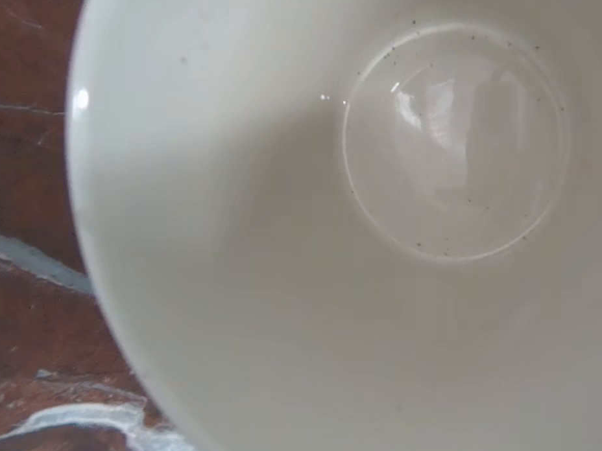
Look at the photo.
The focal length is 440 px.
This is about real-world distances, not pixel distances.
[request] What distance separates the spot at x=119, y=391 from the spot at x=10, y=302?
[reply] 4.3 centimeters
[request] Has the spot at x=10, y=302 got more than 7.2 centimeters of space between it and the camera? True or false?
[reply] True
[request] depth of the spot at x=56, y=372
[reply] 16.5 centimeters
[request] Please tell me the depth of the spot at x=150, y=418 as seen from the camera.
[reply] 17.0 centimeters
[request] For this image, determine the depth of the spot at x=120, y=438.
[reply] 16.8 centimeters
